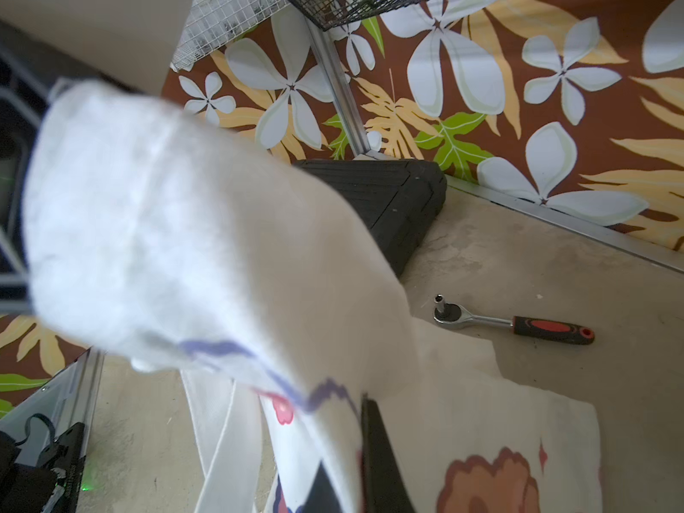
Prompt: Find the distance between the spot at pixel (398,139) and the camera.
Response: approximately 0.630 m

Prompt: depth check: the spot at pixel (339,63) beyond the ratchet at (510,324)? True or false?
Response: true

Prompt: Tell me the distance from the viewpoint to the spot at pixel (420,122).
Response: approximately 0.535 m

Prompt: What is the depth value of the spot at pixel (396,145)?
Response: approximately 0.647 m

Prompt: Tell me which of the spot at pixel (441,60) and the spot at pixel (86,366) is more distant from the lens.
Response: the spot at pixel (86,366)

Prompt: how far away is the spot at pixel (538,104) from the camera in this shot
Response: approximately 0.334 m

Prompt: Taking depth into account, what's the distance between the ratchet at (510,324) and the spot at pixel (339,63)?
Response: approximately 0.603 m

